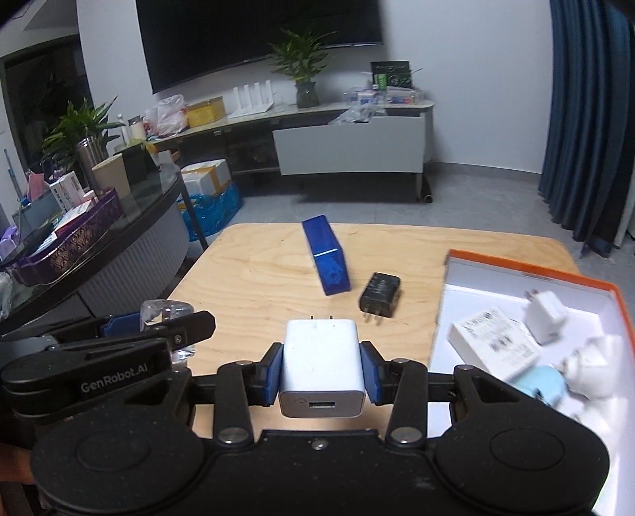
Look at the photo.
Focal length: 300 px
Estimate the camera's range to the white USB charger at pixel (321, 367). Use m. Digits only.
0.120
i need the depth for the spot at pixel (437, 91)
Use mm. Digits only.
1262
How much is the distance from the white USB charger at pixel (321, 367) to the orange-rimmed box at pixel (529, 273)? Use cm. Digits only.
27.5
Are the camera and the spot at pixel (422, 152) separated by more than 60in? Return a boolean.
False
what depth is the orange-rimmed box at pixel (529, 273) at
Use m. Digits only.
0.266
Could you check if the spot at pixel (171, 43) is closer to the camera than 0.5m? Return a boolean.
False
